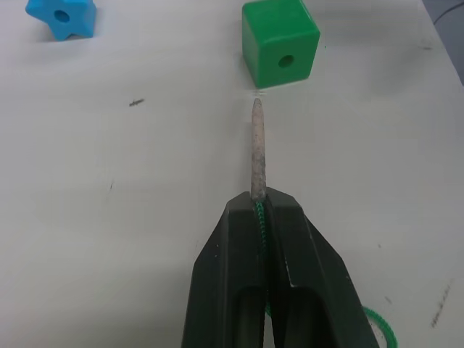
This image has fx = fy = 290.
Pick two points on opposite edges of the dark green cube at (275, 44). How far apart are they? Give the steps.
True size ≈ 3.7 cm
Opposite edges: (242, 44), (317, 44)
Apparent size = 317 - 242 = 75 px
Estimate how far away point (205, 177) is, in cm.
12.2
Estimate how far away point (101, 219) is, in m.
0.115
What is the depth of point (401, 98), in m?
0.139
